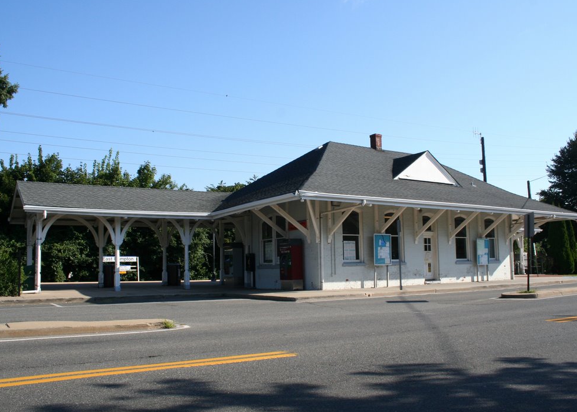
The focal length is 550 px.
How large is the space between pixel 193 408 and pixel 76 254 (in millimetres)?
30568

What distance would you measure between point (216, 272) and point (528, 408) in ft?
113

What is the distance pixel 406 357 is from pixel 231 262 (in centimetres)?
1898

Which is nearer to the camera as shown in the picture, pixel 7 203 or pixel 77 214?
pixel 77 214

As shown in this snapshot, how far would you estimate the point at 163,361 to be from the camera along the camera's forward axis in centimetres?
713

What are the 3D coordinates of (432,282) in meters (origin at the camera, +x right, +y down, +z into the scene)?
(6.25, 3.30, 23.66)

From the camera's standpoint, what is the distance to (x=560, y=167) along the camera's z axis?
51183 millimetres

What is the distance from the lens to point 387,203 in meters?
20.0

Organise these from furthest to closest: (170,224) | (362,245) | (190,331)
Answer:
(170,224)
(362,245)
(190,331)

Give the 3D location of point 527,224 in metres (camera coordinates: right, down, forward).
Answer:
(7.33, 0.56, 16.79)

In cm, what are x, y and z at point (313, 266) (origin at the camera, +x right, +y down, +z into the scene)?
(94, 228, 2050)

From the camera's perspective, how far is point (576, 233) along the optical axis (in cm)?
4924

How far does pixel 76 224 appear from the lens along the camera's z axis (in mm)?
26912

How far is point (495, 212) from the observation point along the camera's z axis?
2383cm

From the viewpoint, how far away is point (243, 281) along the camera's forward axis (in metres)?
25.7

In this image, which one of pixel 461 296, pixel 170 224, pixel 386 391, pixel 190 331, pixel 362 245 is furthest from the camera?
pixel 170 224

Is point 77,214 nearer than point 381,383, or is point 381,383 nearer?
point 381,383

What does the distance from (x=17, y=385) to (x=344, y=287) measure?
15.8 m

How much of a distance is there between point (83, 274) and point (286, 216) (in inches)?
740

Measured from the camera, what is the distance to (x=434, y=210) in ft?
77.9

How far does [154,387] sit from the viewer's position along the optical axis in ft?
18.8

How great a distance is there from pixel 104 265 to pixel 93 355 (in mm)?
19548

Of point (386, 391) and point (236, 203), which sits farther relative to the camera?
point (236, 203)
